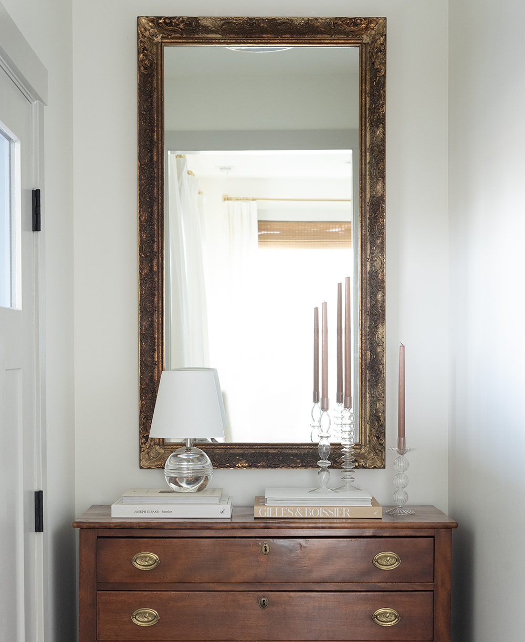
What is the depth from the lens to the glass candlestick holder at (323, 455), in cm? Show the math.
Opposite edges: (327, 409), (316, 493)
Actual span across the view ≈ 27.9 cm
Span in pixels = √((327 - 316)² + (493 - 409)²) = 85 px
Focal length ≈ 570 px
Depth = focal length · actual span / span in pixels = 570 · 27.9 / 85 = 187.1 cm
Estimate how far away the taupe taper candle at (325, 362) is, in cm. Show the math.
Opposite edges: (325, 301), (324, 410)
Actual span across the view ≈ 36.4 cm
Span in pixels = √((325 - 324)² + (410 - 301)²) = 109 px
Depth = focal length · actual span / span in pixels = 570 · 36.4 / 109 = 190.3 cm
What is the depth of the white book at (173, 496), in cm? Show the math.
Opposite edges: (122, 495), (221, 495)
Actual span across the view ≈ 30.8 cm
Span in pixels = 221 - 122 = 99 px
Depth = focal length · actual span / span in pixels = 570 · 30.8 / 99 = 177.3 cm
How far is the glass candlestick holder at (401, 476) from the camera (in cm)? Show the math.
Opposite edges: (400, 437), (400, 515)
Actual span across the view ≈ 25.6 cm
Span in pixels = 515 - 437 = 78 px
Depth = focal length · actual span / span in pixels = 570 · 25.6 / 78 = 187.1 cm
